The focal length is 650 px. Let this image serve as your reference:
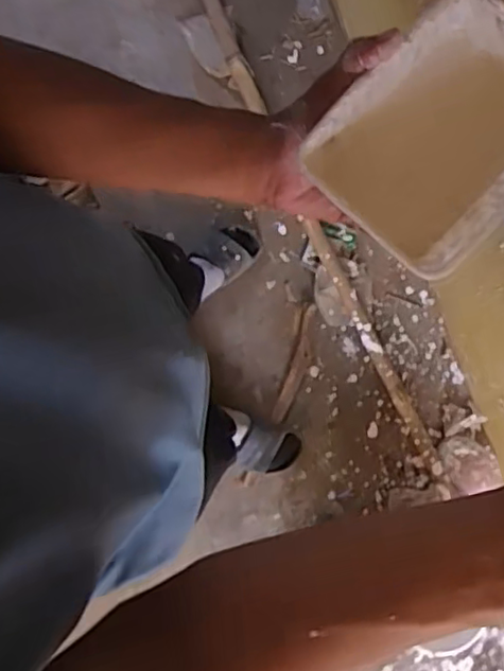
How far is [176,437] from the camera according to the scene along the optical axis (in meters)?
0.559

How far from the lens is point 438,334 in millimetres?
1350

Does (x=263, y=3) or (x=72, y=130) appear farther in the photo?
(x=263, y=3)

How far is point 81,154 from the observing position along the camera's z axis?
42.7 cm

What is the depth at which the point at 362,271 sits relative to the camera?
1358mm

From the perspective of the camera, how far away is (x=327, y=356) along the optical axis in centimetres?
137.3

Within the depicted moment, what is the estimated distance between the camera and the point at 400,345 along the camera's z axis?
1.362m

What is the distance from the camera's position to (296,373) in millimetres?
1387

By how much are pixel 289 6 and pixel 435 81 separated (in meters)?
1.139

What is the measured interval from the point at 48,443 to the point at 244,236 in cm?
108.3

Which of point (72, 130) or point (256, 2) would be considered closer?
point (72, 130)

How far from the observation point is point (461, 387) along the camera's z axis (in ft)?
4.342

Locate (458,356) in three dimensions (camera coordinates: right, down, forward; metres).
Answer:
(0.439, 0.042, 1.337)

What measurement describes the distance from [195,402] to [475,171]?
31.6 cm

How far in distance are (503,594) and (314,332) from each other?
1041 mm

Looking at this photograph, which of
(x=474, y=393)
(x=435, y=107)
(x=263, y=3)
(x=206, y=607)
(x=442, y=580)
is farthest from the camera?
(x=263, y=3)

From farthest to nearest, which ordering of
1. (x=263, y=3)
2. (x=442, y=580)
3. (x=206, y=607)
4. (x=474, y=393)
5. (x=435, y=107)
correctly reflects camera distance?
(x=263, y=3) → (x=474, y=393) → (x=435, y=107) → (x=206, y=607) → (x=442, y=580)

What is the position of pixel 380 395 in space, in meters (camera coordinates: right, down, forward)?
(0.271, 0.122, 1.351)

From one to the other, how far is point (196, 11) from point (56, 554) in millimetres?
1360

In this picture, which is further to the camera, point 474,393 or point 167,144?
point 474,393

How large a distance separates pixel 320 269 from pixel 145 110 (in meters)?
0.963

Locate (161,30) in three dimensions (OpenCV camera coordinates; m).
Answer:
(-0.189, -0.648, 1.339)

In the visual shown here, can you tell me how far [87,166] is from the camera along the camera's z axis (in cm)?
43.1
